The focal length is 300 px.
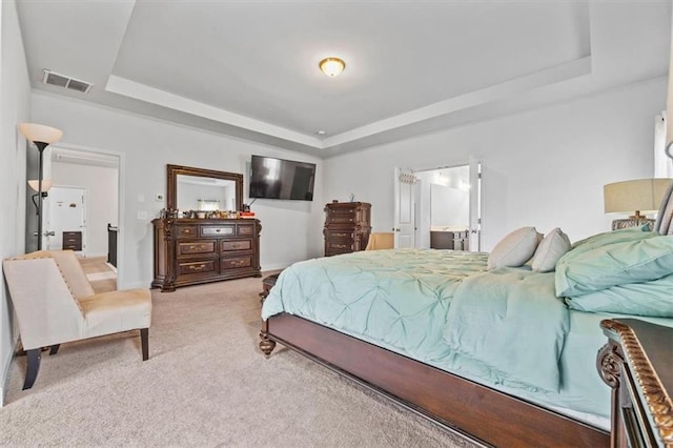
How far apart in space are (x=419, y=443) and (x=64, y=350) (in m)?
2.70

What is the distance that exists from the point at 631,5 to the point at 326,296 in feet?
9.66

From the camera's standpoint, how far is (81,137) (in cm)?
397

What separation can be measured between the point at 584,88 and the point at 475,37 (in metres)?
1.64

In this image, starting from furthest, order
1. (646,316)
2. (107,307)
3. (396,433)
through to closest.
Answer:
(107,307), (396,433), (646,316)

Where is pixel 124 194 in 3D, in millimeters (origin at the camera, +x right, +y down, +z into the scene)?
(-3057, -432, 4344)

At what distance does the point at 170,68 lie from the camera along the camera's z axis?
11.2 ft

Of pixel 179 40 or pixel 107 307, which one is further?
pixel 179 40

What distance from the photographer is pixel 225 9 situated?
97.1 inches

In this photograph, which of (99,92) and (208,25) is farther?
(99,92)

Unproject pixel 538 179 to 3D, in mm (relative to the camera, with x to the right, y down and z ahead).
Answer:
(2675, -590, 3979)

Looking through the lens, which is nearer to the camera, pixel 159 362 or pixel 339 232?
pixel 159 362

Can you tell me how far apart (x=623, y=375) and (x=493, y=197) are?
4.17 meters

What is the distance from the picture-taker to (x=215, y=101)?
4332 mm

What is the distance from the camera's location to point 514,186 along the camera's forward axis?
13.7 feet

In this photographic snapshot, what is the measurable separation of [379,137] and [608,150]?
3.11 m

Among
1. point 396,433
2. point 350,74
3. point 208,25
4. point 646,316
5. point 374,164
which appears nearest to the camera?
point 646,316

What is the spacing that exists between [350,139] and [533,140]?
288 cm

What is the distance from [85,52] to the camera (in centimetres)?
280

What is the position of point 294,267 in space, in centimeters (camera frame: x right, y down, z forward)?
(-30, 32, 220)

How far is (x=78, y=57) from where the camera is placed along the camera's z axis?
9.48ft

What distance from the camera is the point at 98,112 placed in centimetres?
410

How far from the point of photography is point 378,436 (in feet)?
4.68
